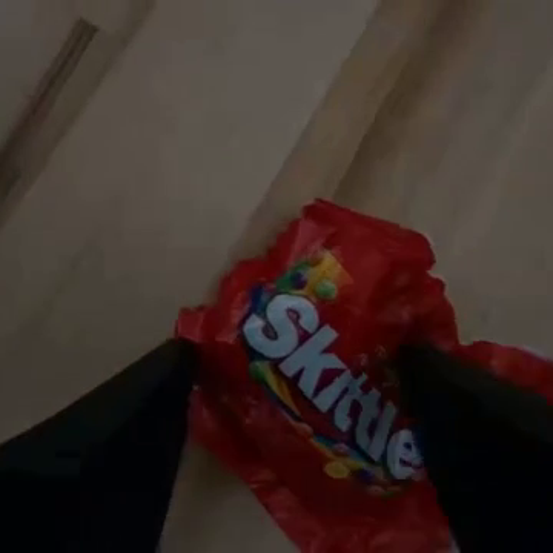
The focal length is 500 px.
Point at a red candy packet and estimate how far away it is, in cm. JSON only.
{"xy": [332, 300], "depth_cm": 9.4}
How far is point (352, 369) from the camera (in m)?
0.10
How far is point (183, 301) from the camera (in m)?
0.11
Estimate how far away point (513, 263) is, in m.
0.12
